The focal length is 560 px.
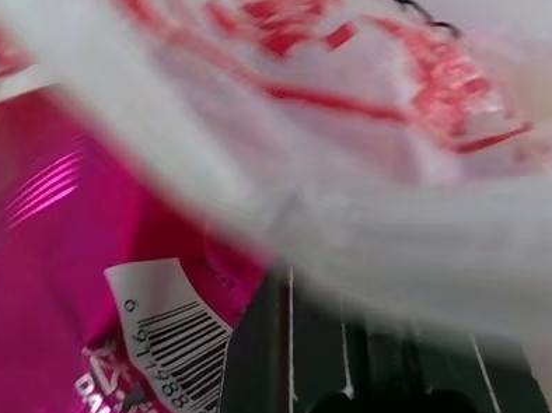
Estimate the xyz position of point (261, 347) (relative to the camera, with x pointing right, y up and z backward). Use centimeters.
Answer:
(-0.2, -1.6, -6.4)

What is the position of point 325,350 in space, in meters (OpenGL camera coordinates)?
(0.006, -0.016, -0.064)

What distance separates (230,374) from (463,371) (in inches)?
1.04

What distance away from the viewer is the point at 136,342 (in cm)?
9.0

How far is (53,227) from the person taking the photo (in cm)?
10.1

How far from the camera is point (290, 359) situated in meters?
0.06

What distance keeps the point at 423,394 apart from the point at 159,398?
0.04 m

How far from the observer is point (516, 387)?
0.206 feet

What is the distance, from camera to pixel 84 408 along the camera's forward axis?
0.09 metres

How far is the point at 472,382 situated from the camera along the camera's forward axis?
0.06m

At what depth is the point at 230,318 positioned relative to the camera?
94 millimetres

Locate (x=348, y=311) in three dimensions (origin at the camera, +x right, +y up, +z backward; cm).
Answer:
(0.9, -1.3, -7.0)

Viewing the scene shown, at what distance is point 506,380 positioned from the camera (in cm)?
6.3

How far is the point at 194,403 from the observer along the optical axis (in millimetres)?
87

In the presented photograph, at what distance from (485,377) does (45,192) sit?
0.271ft
